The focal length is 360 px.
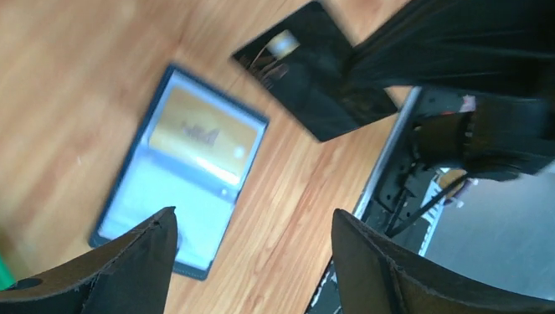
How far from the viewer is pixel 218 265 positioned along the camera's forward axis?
317mm

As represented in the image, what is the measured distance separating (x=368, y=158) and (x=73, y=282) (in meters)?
0.377

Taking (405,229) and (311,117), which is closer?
(311,117)

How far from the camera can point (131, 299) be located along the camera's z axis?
0.091 meters

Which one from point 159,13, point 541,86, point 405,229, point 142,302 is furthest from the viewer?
point 405,229

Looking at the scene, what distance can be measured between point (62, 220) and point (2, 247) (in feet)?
0.133

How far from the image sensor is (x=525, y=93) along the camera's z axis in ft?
0.534

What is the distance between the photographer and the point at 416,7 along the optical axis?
6.07 inches

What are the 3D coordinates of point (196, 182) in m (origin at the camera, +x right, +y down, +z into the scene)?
(-0.068, 0.021, 0.298)

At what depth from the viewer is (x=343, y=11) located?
0.402m

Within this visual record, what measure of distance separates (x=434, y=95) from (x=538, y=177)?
299mm

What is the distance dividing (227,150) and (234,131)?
0.019 meters

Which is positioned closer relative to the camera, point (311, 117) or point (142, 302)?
point (142, 302)

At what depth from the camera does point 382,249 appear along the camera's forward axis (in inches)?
3.96

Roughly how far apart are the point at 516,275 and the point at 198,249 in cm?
53.1

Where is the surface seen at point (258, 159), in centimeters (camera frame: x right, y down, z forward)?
(-1.9, 0.3, 34.2)

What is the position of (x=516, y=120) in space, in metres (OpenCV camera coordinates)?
(0.213, -0.032, 0.335)

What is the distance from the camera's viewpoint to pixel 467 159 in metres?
0.371

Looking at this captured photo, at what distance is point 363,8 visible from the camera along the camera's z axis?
41.9 cm

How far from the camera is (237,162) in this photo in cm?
32.0

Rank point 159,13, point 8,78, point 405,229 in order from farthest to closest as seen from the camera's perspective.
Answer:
point 405,229, point 159,13, point 8,78

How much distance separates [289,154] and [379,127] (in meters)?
0.130

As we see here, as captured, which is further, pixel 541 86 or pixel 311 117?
pixel 311 117
